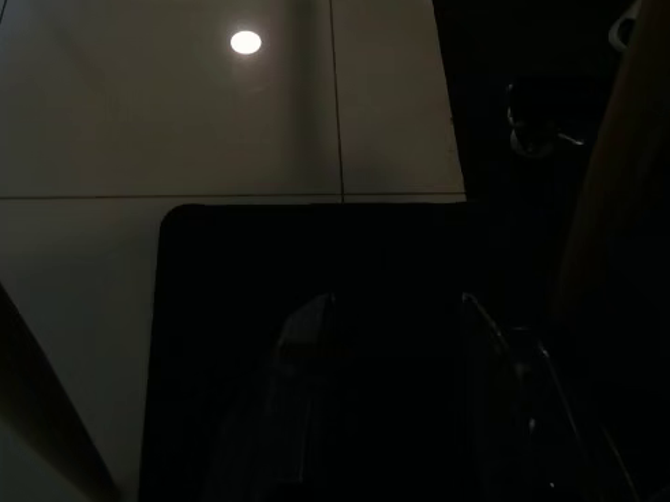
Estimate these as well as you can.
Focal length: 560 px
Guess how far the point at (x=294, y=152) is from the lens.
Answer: About 86.1 centimetres
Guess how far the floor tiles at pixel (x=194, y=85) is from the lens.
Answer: About 90.0 centimetres
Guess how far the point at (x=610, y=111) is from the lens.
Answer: About 41.3 centimetres
